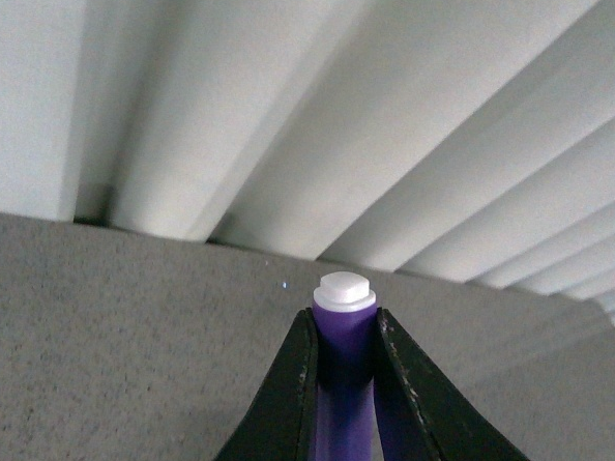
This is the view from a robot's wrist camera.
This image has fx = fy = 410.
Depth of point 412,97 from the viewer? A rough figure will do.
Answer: From the viewpoint of this photo, point 412,97 is 33cm away.
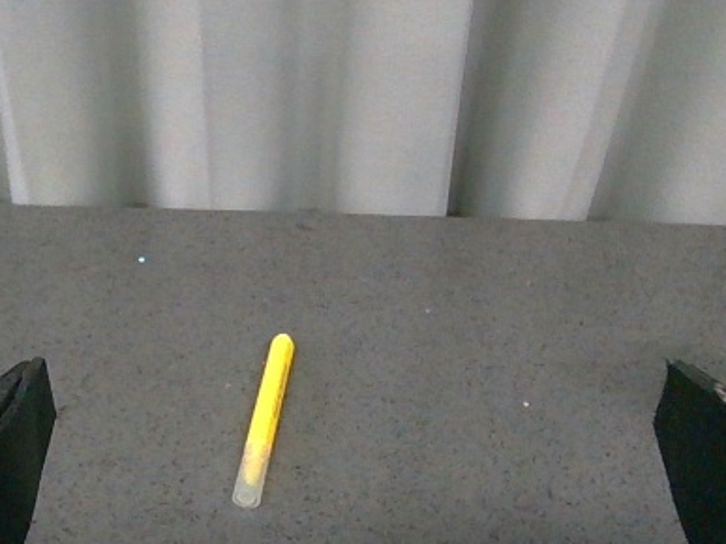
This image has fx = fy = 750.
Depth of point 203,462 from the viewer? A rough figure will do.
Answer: From the viewpoint of this photo, point 203,462 is 43cm away.
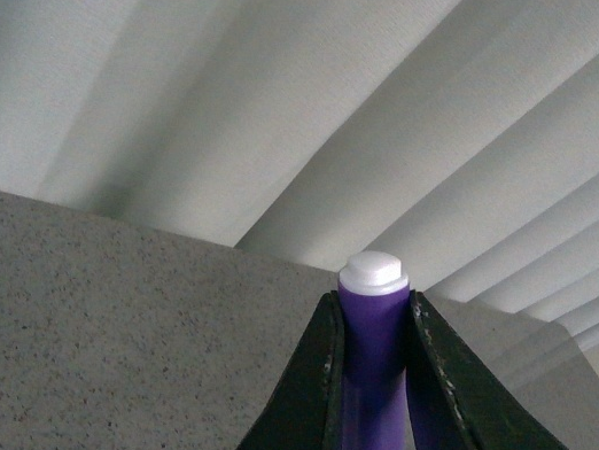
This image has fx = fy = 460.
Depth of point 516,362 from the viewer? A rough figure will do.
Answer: From the viewpoint of this photo, point 516,362 is 66cm away.
